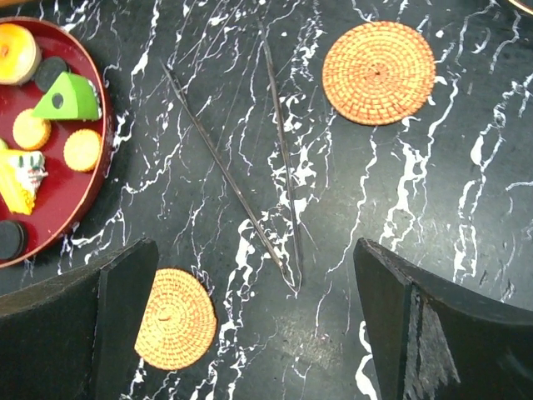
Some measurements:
1. For the orange cookie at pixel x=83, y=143 to stay on its side of the gripper but get farther away, must it move left or right in the camera's view?
left
2. If this photo were flipped top-to-bottom, on which side would the orange cookie appear, right or left?
left
